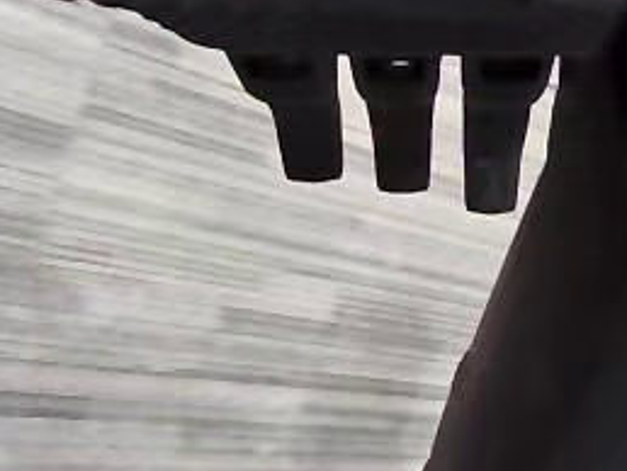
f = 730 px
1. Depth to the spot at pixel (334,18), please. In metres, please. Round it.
0.07
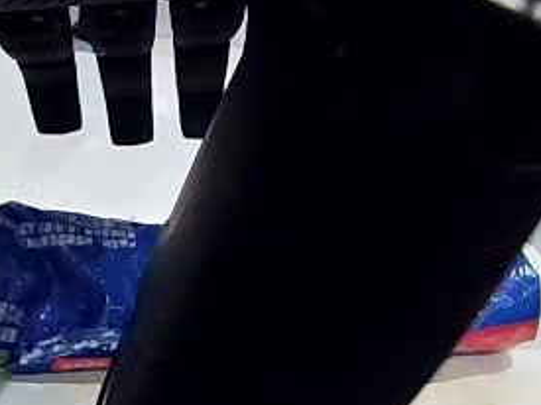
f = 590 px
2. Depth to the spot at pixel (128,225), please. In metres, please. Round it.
0.14
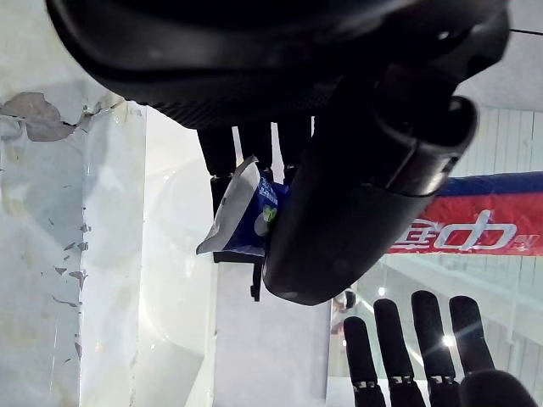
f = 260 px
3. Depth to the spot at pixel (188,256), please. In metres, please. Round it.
0.50
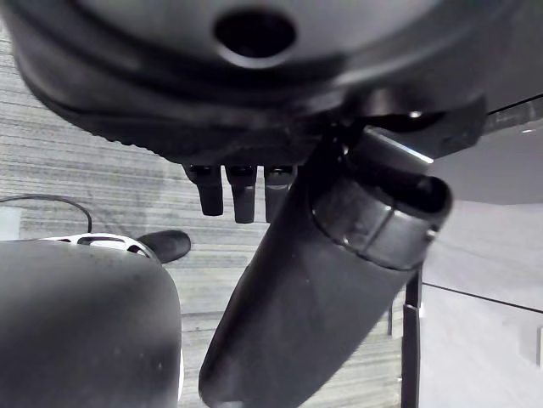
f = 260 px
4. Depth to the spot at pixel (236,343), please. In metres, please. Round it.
0.08
